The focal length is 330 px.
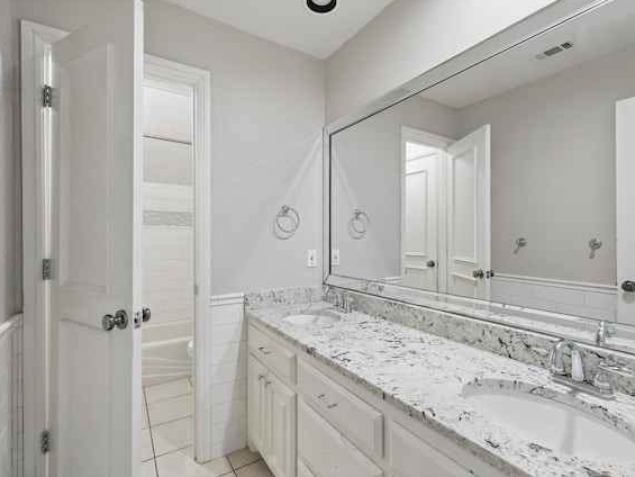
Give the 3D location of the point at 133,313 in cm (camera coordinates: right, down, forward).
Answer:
(-69, 28, 126)

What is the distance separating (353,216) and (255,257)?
0.68m

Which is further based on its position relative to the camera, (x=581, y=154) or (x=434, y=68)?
(x=434, y=68)

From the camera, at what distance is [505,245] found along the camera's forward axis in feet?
4.20

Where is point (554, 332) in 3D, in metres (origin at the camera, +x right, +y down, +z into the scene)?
(0.82, 0.32, 1.09)

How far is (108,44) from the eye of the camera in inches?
52.8

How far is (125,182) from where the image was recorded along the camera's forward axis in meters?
1.29

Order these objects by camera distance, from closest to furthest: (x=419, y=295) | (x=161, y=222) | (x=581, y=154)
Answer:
1. (x=581, y=154)
2. (x=419, y=295)
3. (x=161, y=222)

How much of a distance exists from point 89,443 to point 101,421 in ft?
0.49

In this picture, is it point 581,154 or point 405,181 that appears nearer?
point 581,154

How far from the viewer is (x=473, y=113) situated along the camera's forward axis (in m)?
1.38

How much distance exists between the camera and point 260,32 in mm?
2013

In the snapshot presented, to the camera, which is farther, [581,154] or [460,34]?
[460,34]

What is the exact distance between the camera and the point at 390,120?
6.07 feet

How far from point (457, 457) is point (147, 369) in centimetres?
275

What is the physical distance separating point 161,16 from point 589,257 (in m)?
2.24

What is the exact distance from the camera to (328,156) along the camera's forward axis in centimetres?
230

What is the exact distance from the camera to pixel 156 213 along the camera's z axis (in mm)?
3001

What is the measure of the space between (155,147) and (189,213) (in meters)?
0.63

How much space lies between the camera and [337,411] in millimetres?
1149

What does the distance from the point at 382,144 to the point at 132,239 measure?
4.60 ft

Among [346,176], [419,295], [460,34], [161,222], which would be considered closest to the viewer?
[460,34]

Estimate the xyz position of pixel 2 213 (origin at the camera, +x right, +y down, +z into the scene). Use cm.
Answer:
(-125, -10, 136)
